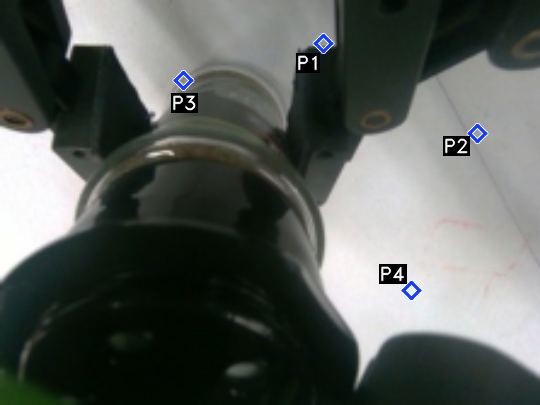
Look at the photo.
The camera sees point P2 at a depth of five inches.
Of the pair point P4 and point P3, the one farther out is point P4.
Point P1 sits five inches from the camera.
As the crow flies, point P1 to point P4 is four inches.
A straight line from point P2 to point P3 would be four inches long.
